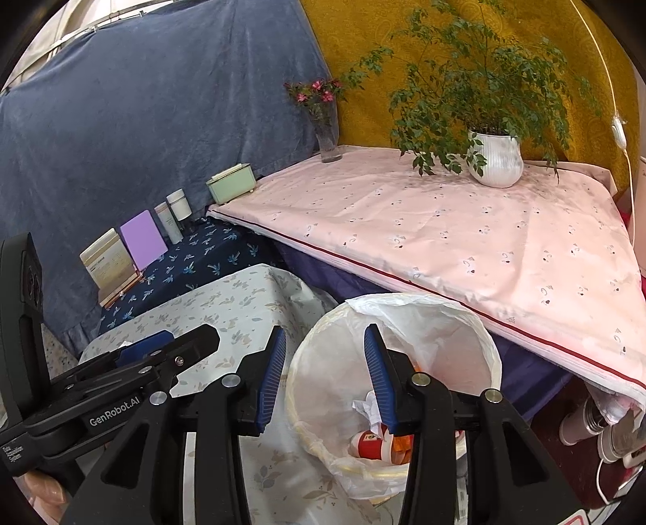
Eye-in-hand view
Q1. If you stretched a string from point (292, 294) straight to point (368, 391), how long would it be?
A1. 27.3 centimetres

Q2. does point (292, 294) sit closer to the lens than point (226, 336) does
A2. No

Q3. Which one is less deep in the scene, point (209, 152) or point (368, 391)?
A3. Point (368, 391)

